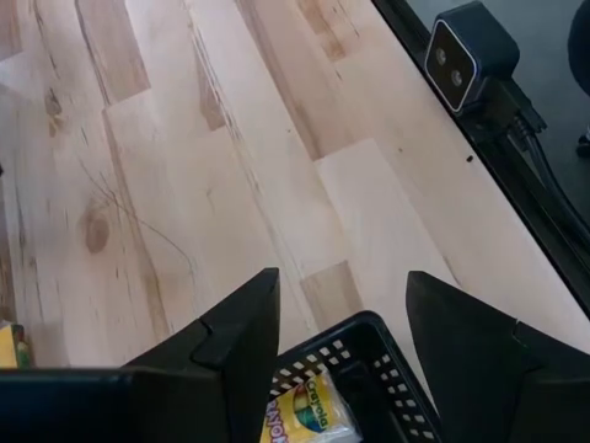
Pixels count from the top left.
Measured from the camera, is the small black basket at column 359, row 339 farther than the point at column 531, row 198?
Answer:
no
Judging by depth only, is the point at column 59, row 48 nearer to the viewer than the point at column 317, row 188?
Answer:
no
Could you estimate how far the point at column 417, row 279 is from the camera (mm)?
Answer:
That's 101 millimetres.
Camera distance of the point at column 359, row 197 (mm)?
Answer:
Roughly 250 millimetres.
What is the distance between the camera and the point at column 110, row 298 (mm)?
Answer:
Estimated at 258 millimetres.
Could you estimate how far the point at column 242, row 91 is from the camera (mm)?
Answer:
Around 298 millimetres.
